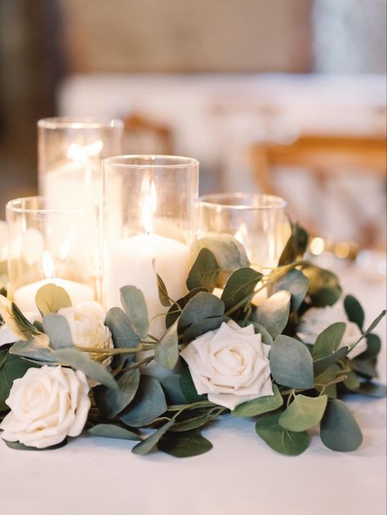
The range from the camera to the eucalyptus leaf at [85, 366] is 920 millimetres.
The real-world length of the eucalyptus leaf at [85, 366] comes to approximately 59 millimetres.
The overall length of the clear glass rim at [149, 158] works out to 87 millimetres.
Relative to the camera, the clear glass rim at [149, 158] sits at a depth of 1055 millimetres.
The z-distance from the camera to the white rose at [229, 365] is 985 millimetres.
